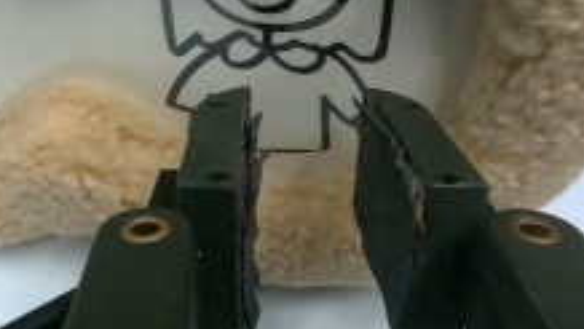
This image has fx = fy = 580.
Prompt: Using depth, how far is the spot at pixel (x=539, y=36) from the spot at pixel (x=354, y=231)?
A: 52 mm
B: 82 mm
Response: A

Prompt: Using depth, how far is the spot at pixel (x=304, y=41) from the spot at pixel (x=226, y=65)?
Response: 17 mm.

Prompt: Using depth, how far is the spot at pixel (x=54, y=322) from the spot at pixel (x=33, y=73)?
A: 76 mm
B: 41 mm
Response: A

Prompt: In terms of distance to the camera, which is greater: the spot at pixel (x=354, y=231) or the spot at pixel (x=539, y=36)?
A: the spot at pixel (x=539, y=36)
B: the spot at pixel (x=354, y=231)
Response: B

Prompt: I wonder if the spot at pixel (x=33, y=73) is further away from the camera than the spot at pixel (x=54, y=322).
A: No
B: Yes
Response: B

